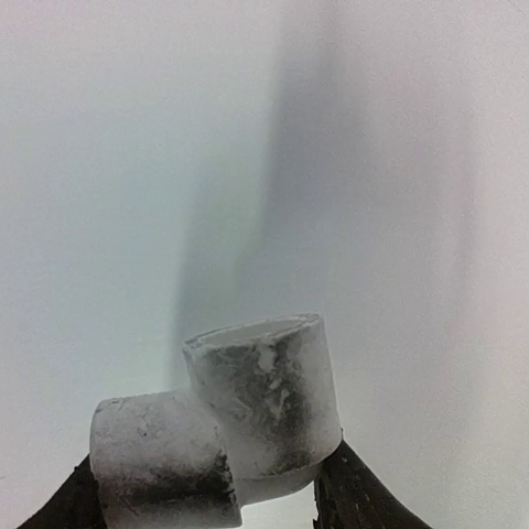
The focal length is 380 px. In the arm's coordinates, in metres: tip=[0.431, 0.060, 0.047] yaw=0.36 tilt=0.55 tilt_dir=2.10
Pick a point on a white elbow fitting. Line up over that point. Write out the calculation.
White elbow fitting: pixel (249, 424)
Going straight down, the gripper lands at: (226, 454)
Error right in the picture ≈ 0.006 m
Error up in the picture ≈ 0.016 m
Picture right, in the arm's axes = (cos(yaw), sin(yaw)) = (cos(0.36), sin(0.36)) = (0.936, 0.352)
Picture up, in the arm's axes = (-sin(yaw), cos(yaw)) = (-0.352, 0.936)
Move = error right · picture right + error up · picture up = 0.006 · (0.936, 0.352) + 0.016 · (-0.352, 0.936) = (0.000, 0.017) m
Goal = tip + move = (0.431, 0.060) + (0.000, 0.017) = (0.431, 0.077) m
Length of the move = √(0.000² + 0.017²) = 0.017 m
Lined up already (within 0.02 m)? 0.017 < 0.02, so yes
